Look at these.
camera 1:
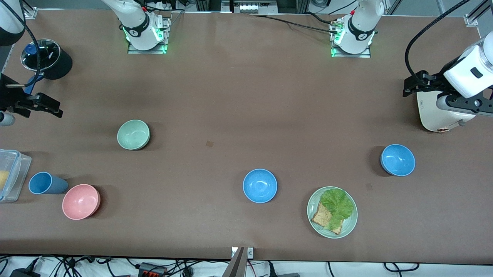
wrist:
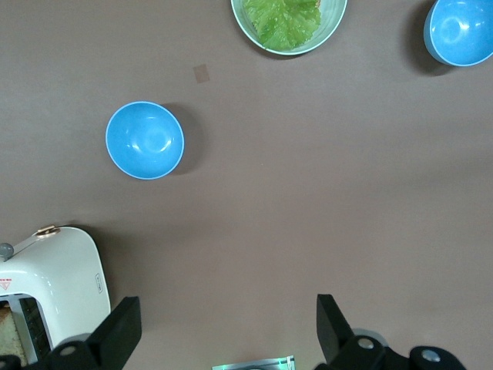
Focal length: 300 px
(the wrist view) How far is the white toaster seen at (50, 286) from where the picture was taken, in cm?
about 47.2 centimeters
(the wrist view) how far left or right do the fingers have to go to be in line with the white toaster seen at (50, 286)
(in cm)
left by 30.7 centimeters
